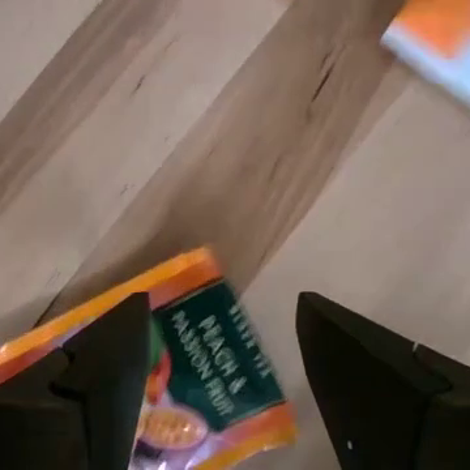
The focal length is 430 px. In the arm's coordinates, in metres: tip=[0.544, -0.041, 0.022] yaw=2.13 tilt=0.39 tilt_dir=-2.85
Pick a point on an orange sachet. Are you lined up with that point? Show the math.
Orange sachet: at (186, 355)
Going straight down, the gripper lands at: (218, 302)
Error right in the picture ≈ -0.009 m
Error up in the picture ≈ -0.016 m
Picture right, in the arm's axes = (cos(yaw), sin(yaw)) = (cos(2.13), sin(2.13)) = (-0.531, 0.848)
Picture up, in the arm's axes = (-sin(yaw), cos(yaw)) = (-0.848, -0.531)
Move = error right · picture right + error up · picture up = -0.009 · (-0.531, 0.848) + (-0.016) · (-0.848, -0.531) = (0.018, 0.001) m
Target = tip + move = (0.544, -0.041) + (0.018, 0.001) = (0.562, -0.040) m
Distance to move = √(0.018² + 0.001²) = 0.018 m
Lined up (within 0.02 m)? 0.018 < 0.02, so yes
